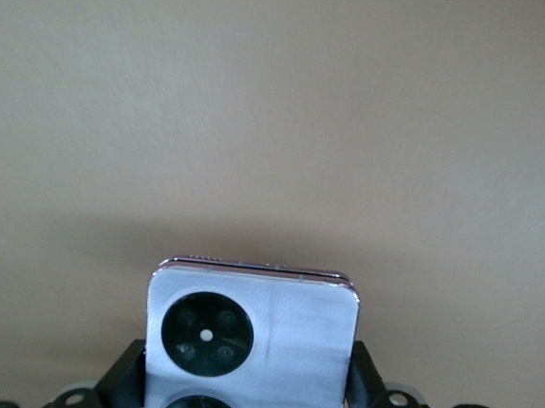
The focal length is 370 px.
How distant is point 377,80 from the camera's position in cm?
23.2

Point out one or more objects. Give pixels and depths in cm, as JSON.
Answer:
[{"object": "pale-lilac flip phone", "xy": [254, 334], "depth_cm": 13.1}]

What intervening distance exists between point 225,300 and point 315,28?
0.17 m

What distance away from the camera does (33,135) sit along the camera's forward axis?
0.21m

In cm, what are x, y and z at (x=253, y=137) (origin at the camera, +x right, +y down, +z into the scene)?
(-1.2, -4.1, 22.5)

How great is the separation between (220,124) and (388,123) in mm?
106

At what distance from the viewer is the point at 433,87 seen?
0.779ft

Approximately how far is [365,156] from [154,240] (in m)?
0.14

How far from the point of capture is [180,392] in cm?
13.2

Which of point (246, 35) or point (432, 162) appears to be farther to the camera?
point (432, 162)

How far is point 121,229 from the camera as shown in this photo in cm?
22.0

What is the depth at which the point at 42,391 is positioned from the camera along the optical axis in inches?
8.78

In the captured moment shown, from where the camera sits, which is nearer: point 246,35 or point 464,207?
point 246,35

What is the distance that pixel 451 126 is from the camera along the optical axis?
0.794 feet

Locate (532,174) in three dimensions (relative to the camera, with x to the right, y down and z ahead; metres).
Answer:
(0.181, -0.021, 0.255)

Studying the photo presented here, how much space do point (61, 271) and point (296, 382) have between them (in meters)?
0.16

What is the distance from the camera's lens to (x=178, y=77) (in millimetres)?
216

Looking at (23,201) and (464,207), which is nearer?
(23,201)
